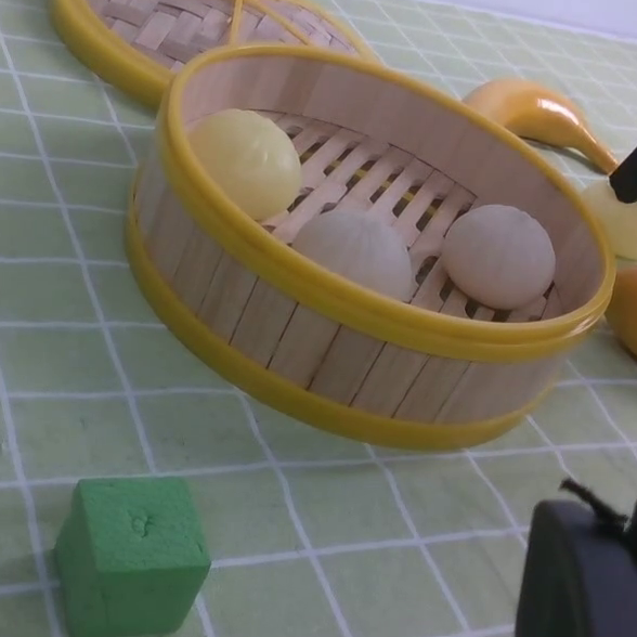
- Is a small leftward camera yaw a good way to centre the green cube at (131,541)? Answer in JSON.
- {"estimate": "yes"}
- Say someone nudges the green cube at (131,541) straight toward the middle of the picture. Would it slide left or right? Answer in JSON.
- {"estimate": "right"}
